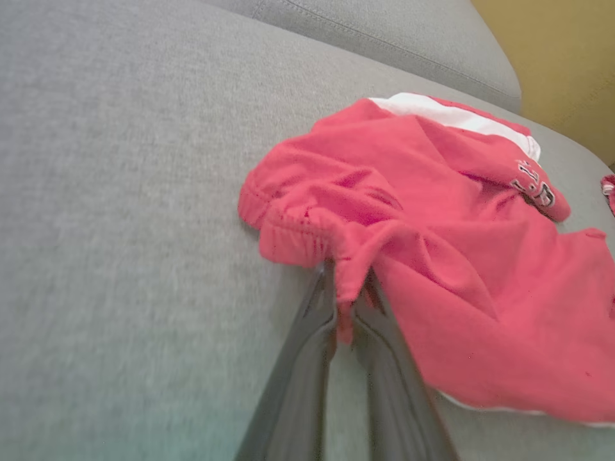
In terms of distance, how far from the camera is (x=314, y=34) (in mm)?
413

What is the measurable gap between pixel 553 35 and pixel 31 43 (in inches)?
31.66

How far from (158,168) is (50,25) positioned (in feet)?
0.37

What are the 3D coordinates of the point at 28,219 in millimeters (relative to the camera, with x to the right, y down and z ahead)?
(-100, -4, 121)

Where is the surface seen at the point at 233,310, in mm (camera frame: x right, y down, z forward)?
(-29, 32, 127)

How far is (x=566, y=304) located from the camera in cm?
16.8

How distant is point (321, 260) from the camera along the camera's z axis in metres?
0.11

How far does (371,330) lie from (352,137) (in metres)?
0.10

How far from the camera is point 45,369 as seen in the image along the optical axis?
10.0cm

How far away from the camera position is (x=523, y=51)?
63.0 centimetres

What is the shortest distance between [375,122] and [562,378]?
0.14 meters

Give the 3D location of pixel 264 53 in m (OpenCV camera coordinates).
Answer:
(-0.031, -0.129, 0.236)

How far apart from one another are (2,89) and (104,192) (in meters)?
0.07

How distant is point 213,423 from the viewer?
0.11m

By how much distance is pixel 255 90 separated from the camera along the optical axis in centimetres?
20.3

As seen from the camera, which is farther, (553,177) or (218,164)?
(553,177)

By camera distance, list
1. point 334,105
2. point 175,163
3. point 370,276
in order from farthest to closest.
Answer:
point 334,105, point 175,163, point 370,276

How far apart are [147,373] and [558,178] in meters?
0.40

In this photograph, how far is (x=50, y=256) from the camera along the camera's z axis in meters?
0.12

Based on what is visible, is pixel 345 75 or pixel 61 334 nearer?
pixel 61 334

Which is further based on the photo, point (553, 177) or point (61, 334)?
point (553, 177)

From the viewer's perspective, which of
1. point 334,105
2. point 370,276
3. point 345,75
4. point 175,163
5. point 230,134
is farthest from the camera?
point 345,75

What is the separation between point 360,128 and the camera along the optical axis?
153mm
